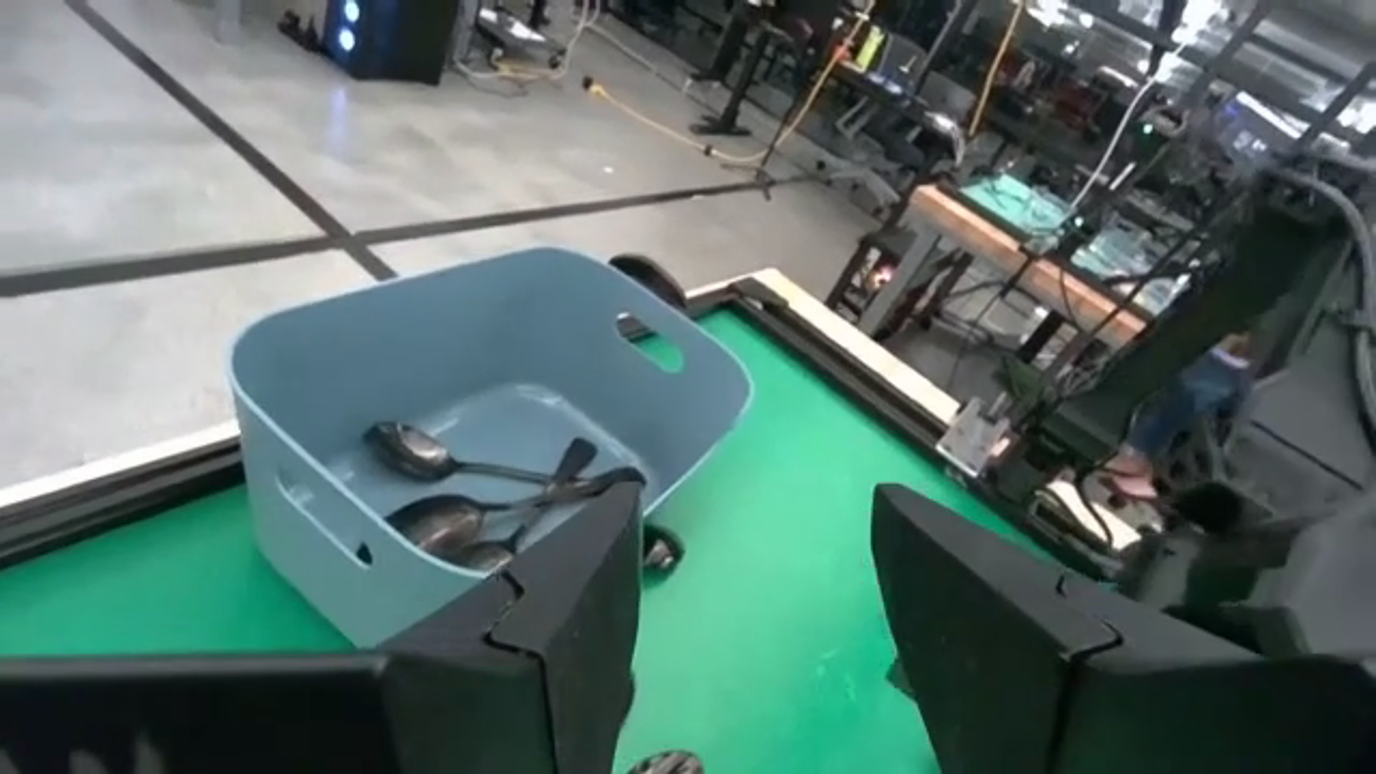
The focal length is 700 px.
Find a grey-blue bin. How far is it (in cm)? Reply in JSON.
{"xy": [476, 409], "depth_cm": 49.4}
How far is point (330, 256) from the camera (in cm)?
189.5
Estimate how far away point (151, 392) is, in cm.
134.6
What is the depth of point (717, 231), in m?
3.227
